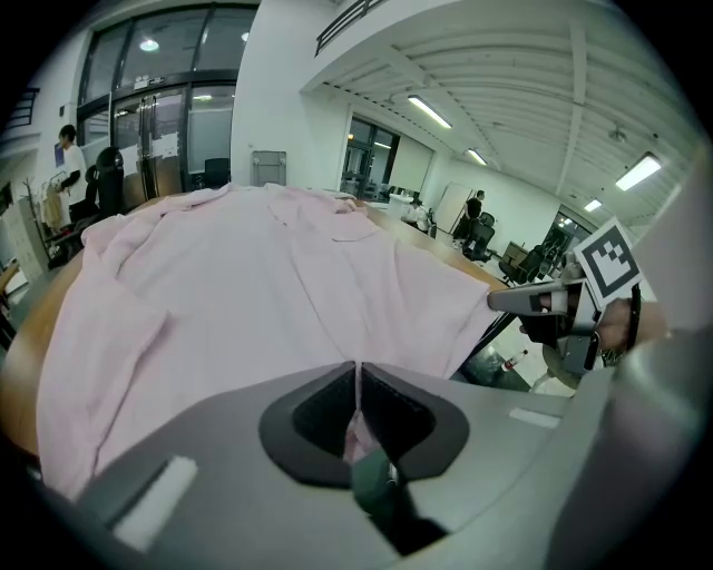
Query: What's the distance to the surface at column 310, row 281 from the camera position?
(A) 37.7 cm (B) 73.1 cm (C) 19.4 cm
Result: (C) 19.4 cm
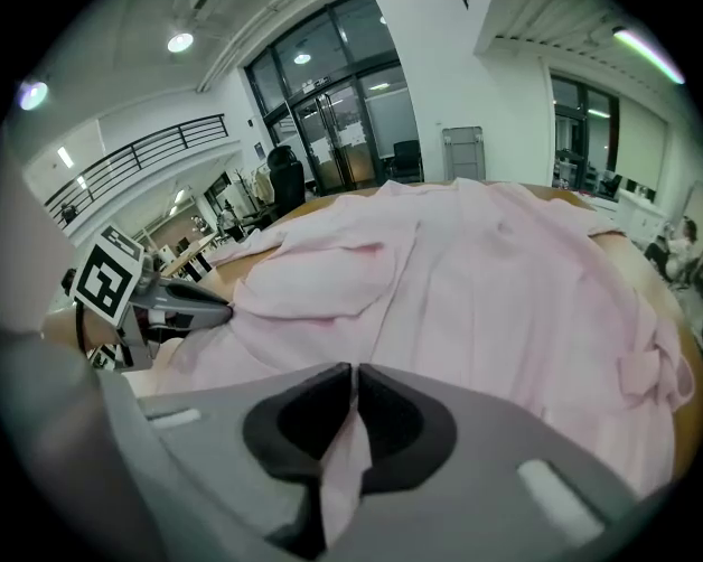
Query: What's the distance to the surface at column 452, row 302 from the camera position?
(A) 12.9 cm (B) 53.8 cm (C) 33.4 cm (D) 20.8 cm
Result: (A) 12.9 cm
